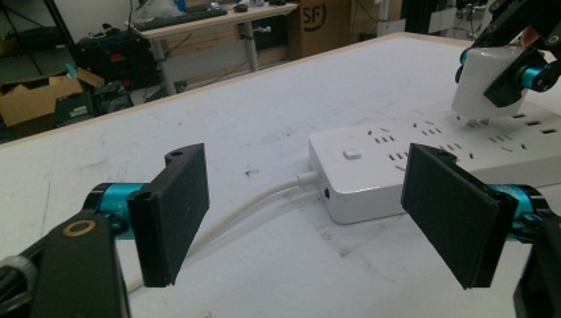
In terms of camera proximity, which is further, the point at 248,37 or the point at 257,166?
the point at 248,37

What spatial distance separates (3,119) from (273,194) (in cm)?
265.8

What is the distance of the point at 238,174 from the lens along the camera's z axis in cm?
27.0

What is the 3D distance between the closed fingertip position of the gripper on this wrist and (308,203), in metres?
0.12

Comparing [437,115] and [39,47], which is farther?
[39,47]

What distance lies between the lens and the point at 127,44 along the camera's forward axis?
238.4cm

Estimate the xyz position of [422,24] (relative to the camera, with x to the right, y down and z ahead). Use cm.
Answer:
(66.6, -63.2, 134.1)

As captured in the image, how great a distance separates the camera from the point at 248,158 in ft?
0.95

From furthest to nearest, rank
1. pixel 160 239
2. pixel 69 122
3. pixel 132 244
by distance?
pixel 69 122
pixel 132 244
pixel 160 239

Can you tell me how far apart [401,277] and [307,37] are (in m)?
2.68

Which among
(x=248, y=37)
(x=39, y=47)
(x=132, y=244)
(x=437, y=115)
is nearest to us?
(x=132, y=244)

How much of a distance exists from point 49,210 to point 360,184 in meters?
0.27

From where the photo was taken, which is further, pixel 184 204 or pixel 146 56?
pixel 146 56

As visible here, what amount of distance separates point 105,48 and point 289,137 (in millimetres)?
2637

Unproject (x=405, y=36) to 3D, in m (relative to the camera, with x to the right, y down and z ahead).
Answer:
(0.274, -0.269, 0.628)

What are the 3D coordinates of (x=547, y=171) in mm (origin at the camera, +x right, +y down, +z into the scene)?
(194, 9, 208)

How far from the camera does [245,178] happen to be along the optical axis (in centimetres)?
26.5

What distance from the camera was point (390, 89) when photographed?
0.40m

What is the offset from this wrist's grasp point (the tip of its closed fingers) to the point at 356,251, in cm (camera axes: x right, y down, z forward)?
(4.0, 5.3, 7.4)

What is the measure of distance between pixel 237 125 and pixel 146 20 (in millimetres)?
1389

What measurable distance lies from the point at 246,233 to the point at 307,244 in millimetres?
45

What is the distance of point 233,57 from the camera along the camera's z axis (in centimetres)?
197.8

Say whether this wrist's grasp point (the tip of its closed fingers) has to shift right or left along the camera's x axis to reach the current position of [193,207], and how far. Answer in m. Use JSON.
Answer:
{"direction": "left", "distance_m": 0.038}

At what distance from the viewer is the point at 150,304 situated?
0.17 metres

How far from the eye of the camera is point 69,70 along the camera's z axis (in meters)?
2.10

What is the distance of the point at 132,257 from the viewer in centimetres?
20.1

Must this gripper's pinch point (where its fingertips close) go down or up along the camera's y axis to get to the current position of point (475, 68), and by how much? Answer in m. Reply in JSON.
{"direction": "up", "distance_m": 0.076}
